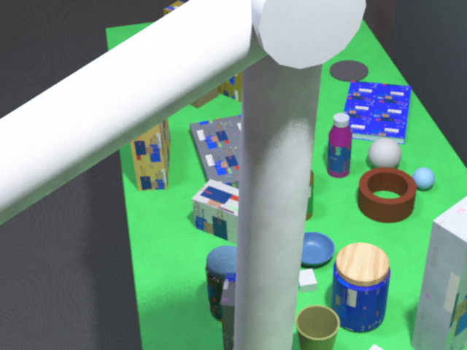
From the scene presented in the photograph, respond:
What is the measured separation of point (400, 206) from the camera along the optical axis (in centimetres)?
134.9

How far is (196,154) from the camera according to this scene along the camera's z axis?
1560 millimetres

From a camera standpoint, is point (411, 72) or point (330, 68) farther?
point (411, 72)

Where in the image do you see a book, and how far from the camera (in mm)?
[378,110], 1623 mm

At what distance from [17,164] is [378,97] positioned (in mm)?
1206

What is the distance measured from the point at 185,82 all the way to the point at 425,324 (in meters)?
0.672

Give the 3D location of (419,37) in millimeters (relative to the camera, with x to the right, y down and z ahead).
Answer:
(509, -377, 2017)

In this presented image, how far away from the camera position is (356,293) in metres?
1.121

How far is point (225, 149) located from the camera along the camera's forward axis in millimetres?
1521

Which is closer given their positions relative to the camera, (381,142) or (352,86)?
(381,142)

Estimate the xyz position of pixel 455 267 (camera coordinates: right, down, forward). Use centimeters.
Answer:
(29.8, 12.4, 98.8)

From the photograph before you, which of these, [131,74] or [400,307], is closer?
[131,74]

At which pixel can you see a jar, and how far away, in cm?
(360, 286), 111.6 cm

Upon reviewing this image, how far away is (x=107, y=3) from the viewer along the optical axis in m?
3.788

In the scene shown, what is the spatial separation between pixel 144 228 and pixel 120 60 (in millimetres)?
832

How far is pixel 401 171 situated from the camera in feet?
4.625

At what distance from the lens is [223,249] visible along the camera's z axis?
46.20 inches

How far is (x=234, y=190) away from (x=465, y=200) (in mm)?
464

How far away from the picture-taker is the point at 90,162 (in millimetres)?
604
